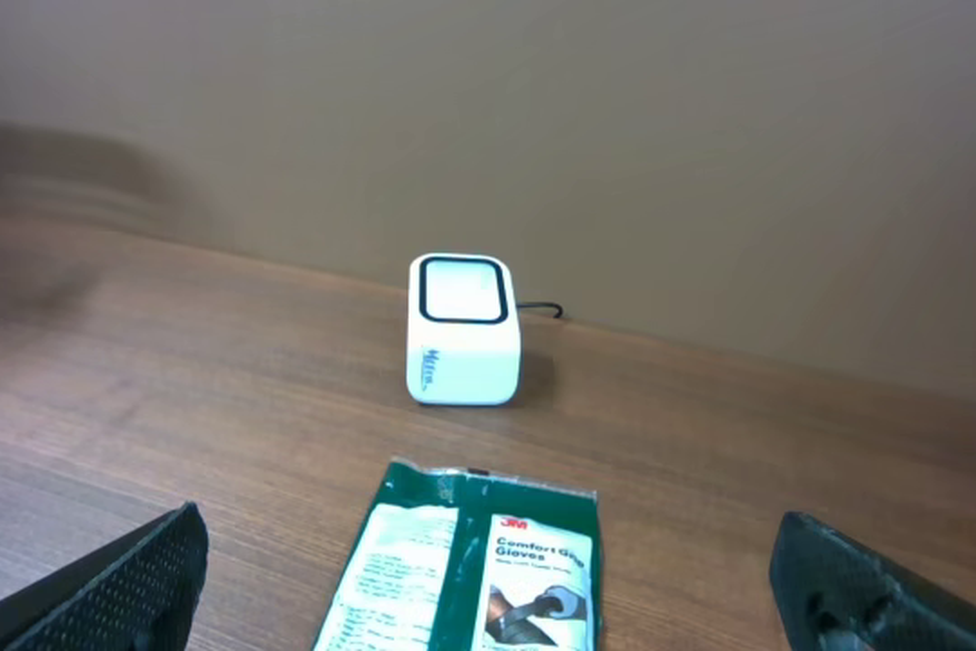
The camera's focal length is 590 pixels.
To bring the jaws onto the package at (472, 566) vertically in the wrist view, the gripper should travel 17.3 cm down.
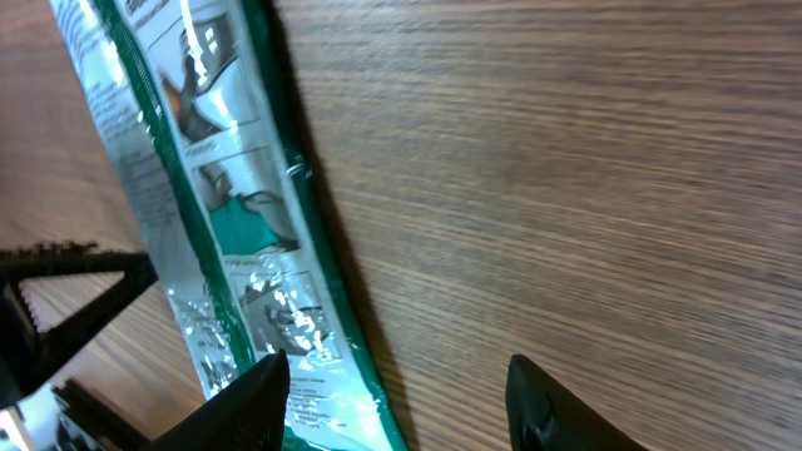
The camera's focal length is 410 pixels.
To bring the jaws onto the package vertically in the wrist view, the gripper should travel 6.3 cm up.
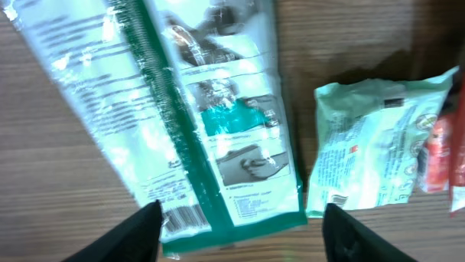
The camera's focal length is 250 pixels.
To bring the jaws onto the package at (376, 112) vertically in the wrist view, the gripper should travel 1.5 cm up.
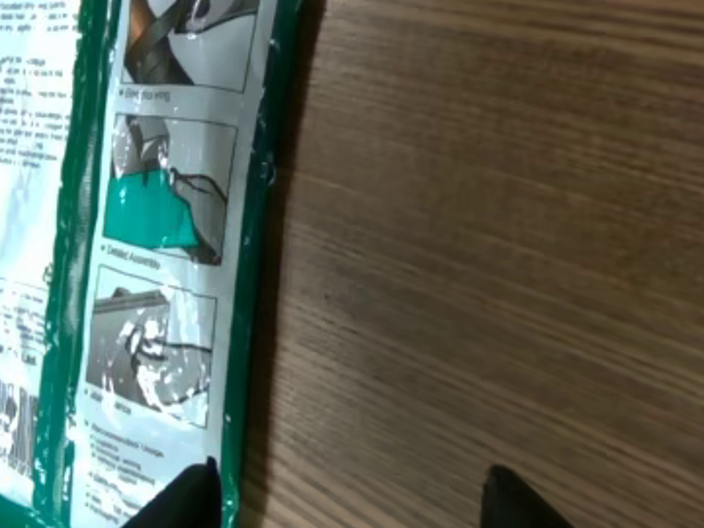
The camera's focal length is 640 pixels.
To bring the jaws onto the package vertically in the wrist view, the gripper should travel 6.4 cm up.
